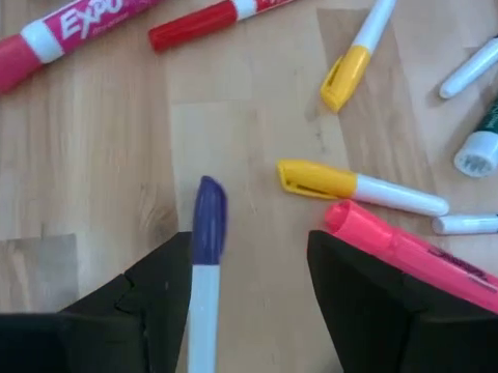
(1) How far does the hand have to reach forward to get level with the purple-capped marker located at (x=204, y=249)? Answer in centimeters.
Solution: 2.5 cm from the fingertips.
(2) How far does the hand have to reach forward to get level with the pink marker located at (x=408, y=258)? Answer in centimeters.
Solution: 3.2 cm from the fingertips.
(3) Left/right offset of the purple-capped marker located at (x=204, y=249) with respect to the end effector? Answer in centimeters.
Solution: 1.8 cm left, approximately.
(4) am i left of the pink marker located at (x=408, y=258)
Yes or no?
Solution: Yes
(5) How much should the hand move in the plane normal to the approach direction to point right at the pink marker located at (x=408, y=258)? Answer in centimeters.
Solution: It's 7.1 cm right and 2.3 cm down.
